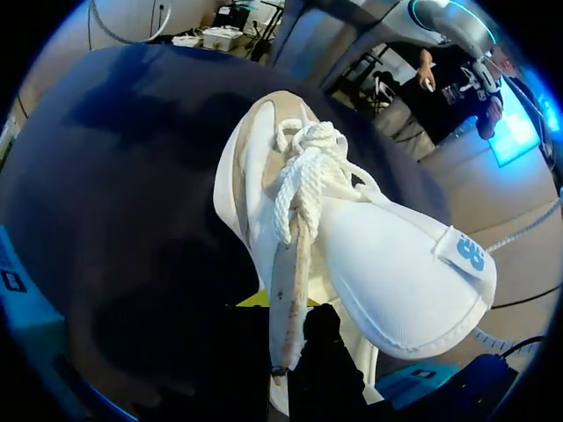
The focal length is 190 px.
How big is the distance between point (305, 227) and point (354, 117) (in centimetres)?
46.5

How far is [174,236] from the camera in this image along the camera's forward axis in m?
0.199

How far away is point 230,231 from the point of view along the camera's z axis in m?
0.226

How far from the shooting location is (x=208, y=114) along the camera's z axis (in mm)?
263

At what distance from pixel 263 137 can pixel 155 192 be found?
174 millimetres

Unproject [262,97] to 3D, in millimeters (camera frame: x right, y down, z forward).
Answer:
(-34, -237, 317)

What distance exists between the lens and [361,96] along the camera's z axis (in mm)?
2035

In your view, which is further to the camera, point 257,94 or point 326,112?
point 326,112

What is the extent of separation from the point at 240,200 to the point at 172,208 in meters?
0.130

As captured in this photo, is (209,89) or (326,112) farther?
(326,112)

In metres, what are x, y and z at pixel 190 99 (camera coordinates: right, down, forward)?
(-0.160, -0.208, 0.259)

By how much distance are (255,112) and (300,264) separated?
126 mm

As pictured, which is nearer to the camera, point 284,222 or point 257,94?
point 284,222

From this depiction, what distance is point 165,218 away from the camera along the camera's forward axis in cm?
20.0

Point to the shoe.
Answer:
(352, 237)

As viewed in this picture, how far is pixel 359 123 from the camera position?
1.354ft

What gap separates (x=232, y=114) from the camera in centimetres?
27.9

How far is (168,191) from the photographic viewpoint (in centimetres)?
21.0
